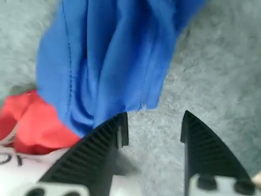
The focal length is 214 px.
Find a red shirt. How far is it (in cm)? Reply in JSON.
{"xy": [27, 125], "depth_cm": 17.4}
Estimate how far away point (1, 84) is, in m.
0.202
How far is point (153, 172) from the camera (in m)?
0.218
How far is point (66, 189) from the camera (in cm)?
7.3
